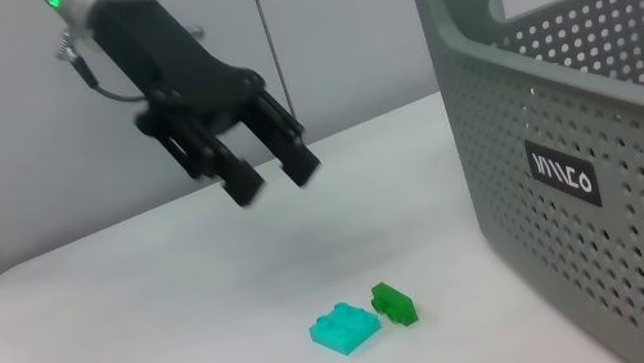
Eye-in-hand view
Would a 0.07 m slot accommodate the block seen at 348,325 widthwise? yes
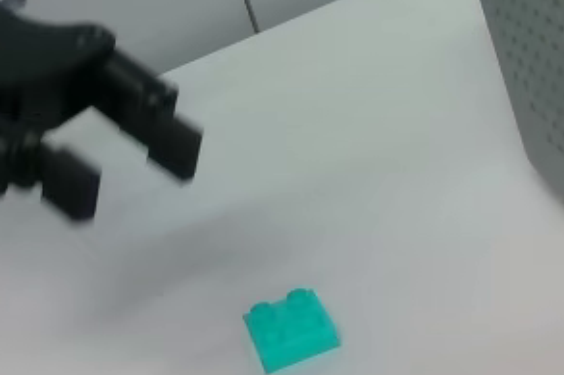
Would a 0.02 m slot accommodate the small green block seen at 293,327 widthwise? no
